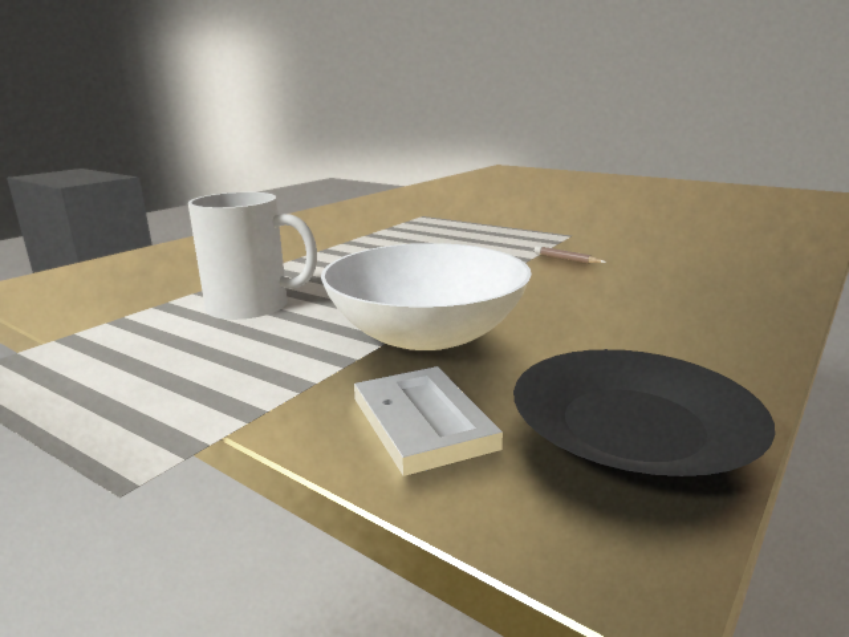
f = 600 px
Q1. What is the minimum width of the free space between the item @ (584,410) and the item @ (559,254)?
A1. 266 mm.

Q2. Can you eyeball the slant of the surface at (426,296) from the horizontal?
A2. 39°.

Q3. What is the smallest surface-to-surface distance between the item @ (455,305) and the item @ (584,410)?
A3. 50 mm.

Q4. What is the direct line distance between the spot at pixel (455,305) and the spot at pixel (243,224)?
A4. 215 mm.

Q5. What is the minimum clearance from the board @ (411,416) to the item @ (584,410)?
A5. 14 mm.

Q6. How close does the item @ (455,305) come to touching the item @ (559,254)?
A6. 182 mm.

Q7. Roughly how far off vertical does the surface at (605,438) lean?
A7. 90°.

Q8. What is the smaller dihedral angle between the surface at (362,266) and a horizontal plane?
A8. 66°.

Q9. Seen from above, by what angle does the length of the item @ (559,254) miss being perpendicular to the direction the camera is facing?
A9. 39°.

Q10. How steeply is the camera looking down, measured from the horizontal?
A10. 22°.

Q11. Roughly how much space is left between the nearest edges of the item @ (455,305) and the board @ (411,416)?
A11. 25 mm.

